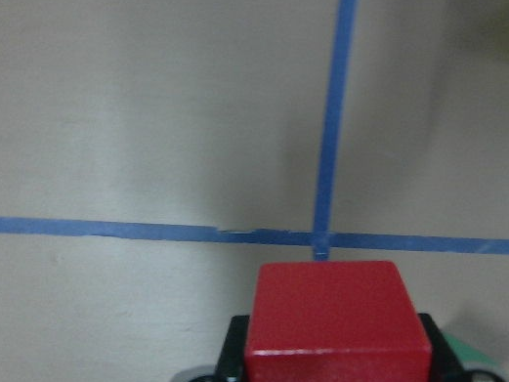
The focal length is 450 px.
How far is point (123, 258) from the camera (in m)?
0.270
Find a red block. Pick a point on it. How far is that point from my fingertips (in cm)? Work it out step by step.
Where the fingertips would meet: pixel (328, 339), depth ≈ 16.0 cm
Red block: pixel (337, 341), depth ≈ 12.1 cm
Forward = object depth − fingertip depth = 12.1 − 16.0 = -3.9 cm
Right of the fingertips ≈ -0.1 cm
Down from the fingertips ≈ -1.3 cm
Distance = √(forward² + right² + down²) = √((-3.9)² + (-0.1)² + (-1.3)²) = 4.1 cm
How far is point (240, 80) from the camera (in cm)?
24.9
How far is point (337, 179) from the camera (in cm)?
26.5
